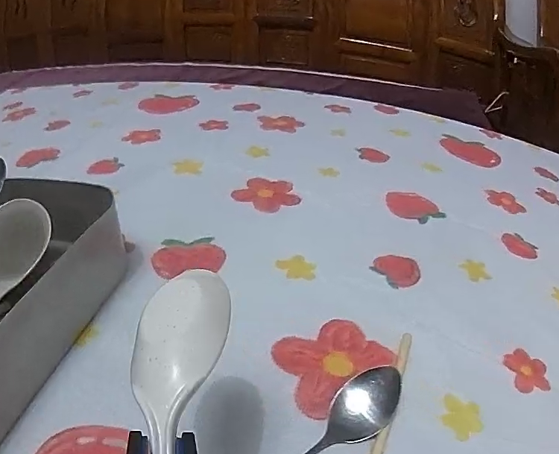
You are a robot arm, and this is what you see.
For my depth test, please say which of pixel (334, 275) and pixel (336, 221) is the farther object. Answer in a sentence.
Pixel (336, 221) is further away.
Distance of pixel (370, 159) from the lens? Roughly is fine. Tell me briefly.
Looks like 463 mm.
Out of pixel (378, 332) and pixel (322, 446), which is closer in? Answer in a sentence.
It looks like pixel (322, 446) is nearer.
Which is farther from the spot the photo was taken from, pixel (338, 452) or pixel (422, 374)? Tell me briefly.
Pixel (422, 374).
